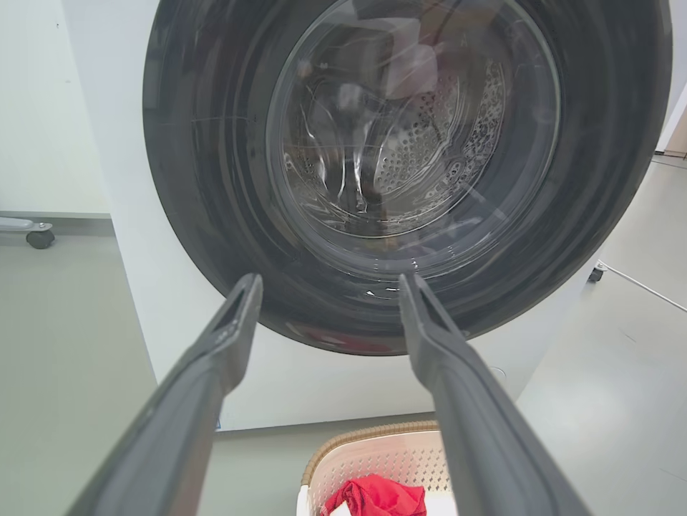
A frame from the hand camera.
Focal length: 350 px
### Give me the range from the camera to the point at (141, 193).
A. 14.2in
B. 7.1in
A. 14.2in

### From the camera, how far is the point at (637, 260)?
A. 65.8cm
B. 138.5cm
B. 138.5cm

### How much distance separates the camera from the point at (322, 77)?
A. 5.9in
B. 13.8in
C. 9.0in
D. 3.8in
B. 13.8in

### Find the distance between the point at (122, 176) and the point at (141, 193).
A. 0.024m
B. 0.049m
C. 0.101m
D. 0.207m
A. 0.024m

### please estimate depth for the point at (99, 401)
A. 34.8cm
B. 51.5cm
B. 51.5cm

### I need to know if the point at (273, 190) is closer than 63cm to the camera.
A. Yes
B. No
A. Yes

